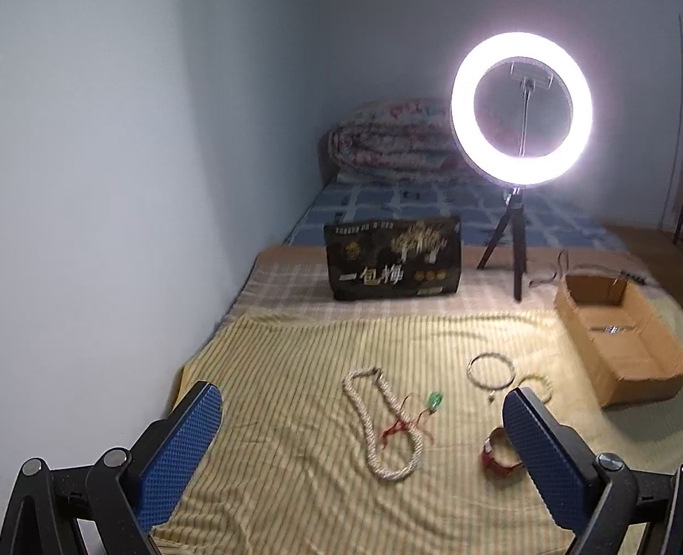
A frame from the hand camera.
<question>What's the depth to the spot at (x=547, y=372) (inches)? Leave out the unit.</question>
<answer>16.4</answer>
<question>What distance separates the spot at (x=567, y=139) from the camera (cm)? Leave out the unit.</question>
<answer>45.9</answer>
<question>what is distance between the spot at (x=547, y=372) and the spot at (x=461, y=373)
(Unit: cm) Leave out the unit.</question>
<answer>13.2</answer>
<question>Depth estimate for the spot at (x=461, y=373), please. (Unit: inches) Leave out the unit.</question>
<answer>17.6</answer>
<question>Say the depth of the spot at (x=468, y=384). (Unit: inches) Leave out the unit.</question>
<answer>16.8</answer>
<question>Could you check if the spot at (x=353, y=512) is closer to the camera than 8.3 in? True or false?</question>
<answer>false</answer>
